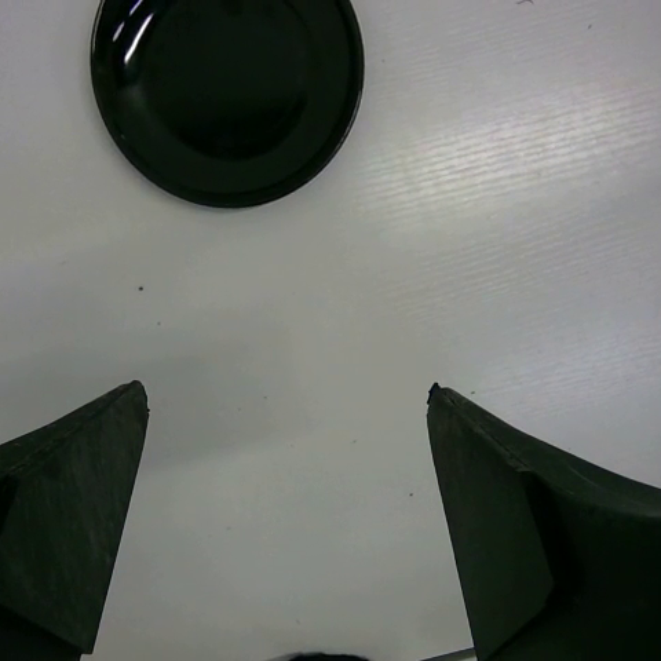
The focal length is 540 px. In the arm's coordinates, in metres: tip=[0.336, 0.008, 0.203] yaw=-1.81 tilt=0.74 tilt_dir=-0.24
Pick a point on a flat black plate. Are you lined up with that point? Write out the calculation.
Flat black plate: at (226, 97)
Spot straight below the gripper: (300, 318)
Gap right in the picture ≈ -0.040 m
Gap up in the picture ≈ 0.130 m
Picture right, in the arm's axes = (cos(yaw), sin(yaw)) = (cos(-1.81), sin(-1.81)) = (-0.237, -0.972)
Picture up, in the arm's axes = (-sin(yaw), cos(yaw)) = (0.972, -0.237)
Move = gap right × picture right + gap up × picture up = -0.040 × (-0.237, -0.972) + 0.130 × (0.972, -0.237) = (0.136, 0.008) m
Target = tip + move = (0.336, 0.008) + (0.136, 0.008) = (0.472, 0.016) m
Length of the move = √(0.136² + 0.008²) = 0.136 m
Lined up (within 0.02 m)? 0.136 ≥ 0.02, so no
